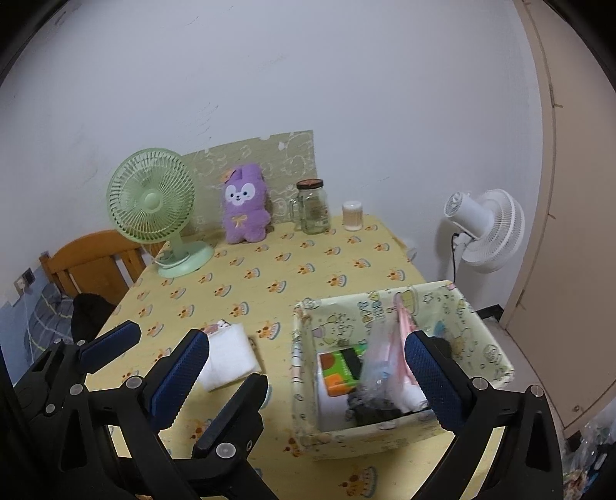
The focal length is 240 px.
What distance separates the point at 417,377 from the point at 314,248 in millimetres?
495

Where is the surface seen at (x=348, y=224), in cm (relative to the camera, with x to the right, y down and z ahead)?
(11.6, -11.1, 64.3)

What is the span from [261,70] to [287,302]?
630 mm

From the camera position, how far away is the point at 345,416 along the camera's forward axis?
20.7 cm

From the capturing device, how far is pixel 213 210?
71.3cm

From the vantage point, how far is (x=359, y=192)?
711 mm

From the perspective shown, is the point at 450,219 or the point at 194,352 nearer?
the point at 194,352

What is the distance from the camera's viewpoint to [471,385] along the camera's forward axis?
61 millimetres

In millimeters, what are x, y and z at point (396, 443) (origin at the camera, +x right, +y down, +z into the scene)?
(84, 166, 162)

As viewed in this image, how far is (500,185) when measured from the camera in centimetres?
69.1

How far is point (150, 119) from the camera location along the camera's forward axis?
0.525 meters

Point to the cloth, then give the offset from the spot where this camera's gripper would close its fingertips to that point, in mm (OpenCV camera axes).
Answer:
(231, 362), offset (-95, 86, 142)

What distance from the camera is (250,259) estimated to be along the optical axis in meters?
0.568

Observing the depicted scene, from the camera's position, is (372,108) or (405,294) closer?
(405,294)

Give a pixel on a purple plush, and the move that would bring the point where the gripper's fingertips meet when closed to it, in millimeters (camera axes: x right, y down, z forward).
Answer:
[245,204], offset (-165, -199, 479)

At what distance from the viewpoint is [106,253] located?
714mm

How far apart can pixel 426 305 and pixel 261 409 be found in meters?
0.238

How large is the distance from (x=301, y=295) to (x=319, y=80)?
1.936ft

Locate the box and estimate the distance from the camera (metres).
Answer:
[304,385], 0.181 metres

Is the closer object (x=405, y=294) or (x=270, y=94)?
(x=405, y=294)

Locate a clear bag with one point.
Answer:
[379,365]
